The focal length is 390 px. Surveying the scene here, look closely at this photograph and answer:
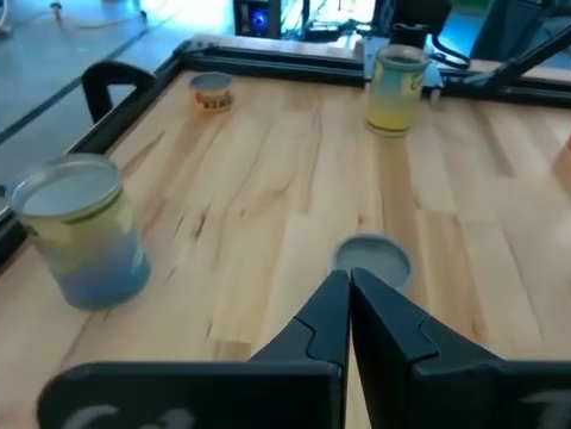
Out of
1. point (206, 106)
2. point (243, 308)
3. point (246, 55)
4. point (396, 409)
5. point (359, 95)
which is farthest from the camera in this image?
point (246, 55)

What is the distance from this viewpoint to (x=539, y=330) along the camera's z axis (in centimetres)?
29.3

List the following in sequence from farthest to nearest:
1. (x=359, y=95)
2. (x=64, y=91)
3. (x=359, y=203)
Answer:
1. (x=64, y=91)
2. (x=359, y=95)
3. (x=359, y=203)

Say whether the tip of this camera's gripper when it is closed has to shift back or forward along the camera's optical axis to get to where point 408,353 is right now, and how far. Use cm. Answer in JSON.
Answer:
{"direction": "back", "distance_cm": 4.9}

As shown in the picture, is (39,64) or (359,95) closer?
(359,95)

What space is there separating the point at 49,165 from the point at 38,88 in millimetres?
2620

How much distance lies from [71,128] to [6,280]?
6.701ft

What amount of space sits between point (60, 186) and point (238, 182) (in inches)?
7.42

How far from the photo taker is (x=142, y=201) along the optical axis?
1.316 feet

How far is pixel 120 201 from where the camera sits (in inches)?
10.84

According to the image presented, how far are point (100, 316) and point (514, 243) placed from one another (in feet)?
1.231

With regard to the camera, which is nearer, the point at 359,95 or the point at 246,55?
the point at 359,95

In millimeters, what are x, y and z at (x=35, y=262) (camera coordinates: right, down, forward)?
(-212, 41, 340)

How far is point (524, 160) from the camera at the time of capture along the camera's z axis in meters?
0.476

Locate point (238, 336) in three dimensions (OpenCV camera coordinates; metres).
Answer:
(-0.035, 0.091, 0.290)

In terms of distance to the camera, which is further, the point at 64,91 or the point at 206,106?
the point at 64,91

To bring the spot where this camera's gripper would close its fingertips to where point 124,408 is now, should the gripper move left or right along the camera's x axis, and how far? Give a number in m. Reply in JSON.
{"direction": "left", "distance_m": 0.033}

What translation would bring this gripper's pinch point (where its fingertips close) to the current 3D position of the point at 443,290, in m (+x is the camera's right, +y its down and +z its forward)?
(0.118, 0.045, 0.214)

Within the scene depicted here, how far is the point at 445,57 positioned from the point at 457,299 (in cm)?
47.4

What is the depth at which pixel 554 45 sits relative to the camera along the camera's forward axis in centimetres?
54.5

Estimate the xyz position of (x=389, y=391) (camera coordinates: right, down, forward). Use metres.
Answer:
(0.019, 0.032, 0.068)

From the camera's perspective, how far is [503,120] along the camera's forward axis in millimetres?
552

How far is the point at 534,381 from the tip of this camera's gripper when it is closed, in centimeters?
7.5

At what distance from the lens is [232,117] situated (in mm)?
538

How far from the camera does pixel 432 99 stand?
0.591 metres

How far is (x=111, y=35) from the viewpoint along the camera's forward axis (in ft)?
10.274

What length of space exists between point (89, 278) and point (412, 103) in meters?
0.409
